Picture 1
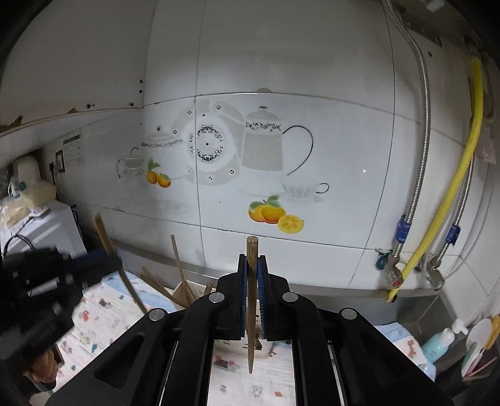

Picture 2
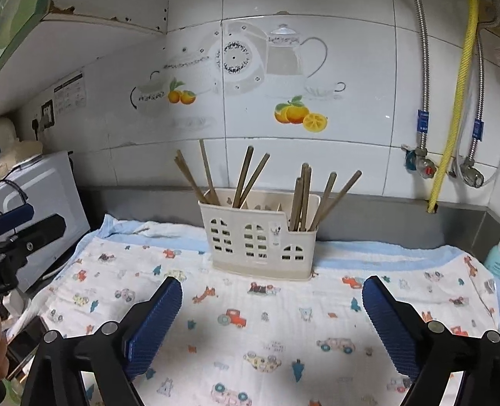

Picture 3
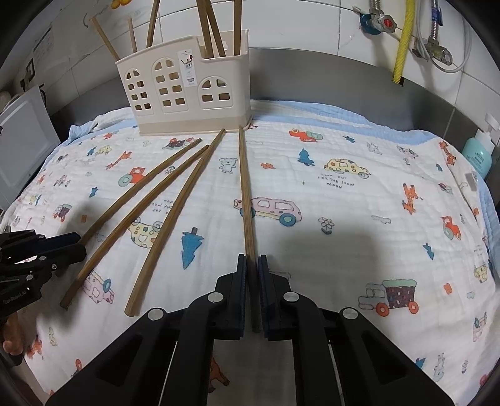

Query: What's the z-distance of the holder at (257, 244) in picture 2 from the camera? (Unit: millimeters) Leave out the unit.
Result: 386
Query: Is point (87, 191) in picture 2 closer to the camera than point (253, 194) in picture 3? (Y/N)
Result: N.
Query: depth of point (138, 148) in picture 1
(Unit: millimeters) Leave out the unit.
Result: 342
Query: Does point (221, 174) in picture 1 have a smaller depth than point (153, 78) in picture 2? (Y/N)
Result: Y.
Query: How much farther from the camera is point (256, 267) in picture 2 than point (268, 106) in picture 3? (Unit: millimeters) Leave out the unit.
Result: 120
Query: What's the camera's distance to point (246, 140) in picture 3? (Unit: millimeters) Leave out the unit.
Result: 230
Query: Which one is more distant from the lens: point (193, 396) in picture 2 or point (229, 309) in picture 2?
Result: point (229, 309) in picture 2
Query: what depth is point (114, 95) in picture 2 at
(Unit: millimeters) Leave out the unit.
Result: 471
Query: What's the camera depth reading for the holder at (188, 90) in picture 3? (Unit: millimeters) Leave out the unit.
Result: 202
